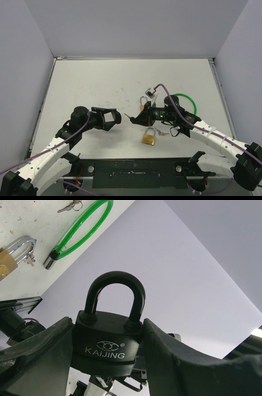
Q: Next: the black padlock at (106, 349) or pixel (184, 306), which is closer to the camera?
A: the black padlock at (106, 349)
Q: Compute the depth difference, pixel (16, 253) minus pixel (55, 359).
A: 18.7 cm
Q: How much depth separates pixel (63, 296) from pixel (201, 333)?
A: 17.3 cm
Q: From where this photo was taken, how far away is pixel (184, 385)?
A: 5.9 cm
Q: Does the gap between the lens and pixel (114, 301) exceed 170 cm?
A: no
